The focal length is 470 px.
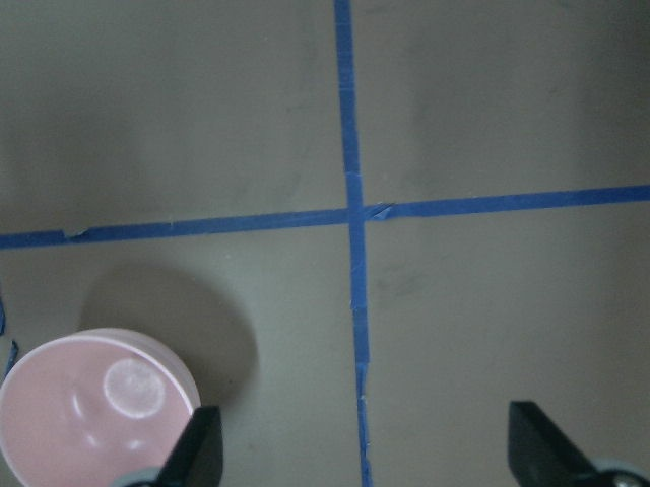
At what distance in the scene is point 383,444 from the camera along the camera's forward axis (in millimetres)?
334

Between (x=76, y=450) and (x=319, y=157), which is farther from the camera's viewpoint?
(x=76, y=450)

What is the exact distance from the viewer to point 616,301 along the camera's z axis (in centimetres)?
31.0

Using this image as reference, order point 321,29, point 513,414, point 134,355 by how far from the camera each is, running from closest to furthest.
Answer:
point 513,414
point 321,29
point 134,355

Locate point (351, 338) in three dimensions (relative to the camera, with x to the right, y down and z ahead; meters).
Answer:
(0.014, 0.067, 0.318)

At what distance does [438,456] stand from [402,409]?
4.6 centimetres

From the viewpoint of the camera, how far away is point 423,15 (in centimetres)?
27.6

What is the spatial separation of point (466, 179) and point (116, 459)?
31.6 cm

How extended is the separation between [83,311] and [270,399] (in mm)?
141

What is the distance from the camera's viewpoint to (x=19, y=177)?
0.298 m

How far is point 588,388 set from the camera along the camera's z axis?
32.2 centimetres

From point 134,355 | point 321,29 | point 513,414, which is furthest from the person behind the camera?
point 134,355

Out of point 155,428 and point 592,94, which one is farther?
point 155,428

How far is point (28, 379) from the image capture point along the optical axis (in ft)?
0.931

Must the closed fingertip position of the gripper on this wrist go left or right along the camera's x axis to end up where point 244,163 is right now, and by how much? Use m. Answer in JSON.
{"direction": "left", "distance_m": 0.065}

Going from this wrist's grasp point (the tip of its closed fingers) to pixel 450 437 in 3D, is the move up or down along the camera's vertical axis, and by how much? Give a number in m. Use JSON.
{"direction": "down", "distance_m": 0.080}

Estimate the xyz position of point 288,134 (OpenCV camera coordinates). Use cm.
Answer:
(-2.6, -6.6, 29.1)

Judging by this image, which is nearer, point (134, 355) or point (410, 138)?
point (410, 138)

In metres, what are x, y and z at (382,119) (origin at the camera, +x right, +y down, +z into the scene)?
(0.031, -0.075, 0.288)

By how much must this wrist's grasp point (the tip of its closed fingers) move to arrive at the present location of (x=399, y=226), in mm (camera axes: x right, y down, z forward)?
(33, -69, 142)

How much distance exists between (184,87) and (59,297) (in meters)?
0.164

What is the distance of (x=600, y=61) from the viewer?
27.9 centimetres

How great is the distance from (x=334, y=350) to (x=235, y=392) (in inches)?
3.01

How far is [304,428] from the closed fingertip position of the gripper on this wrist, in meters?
0.190

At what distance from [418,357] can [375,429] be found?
0.204 ft

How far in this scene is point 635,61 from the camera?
10.98 inches

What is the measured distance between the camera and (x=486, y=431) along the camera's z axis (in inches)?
13.02
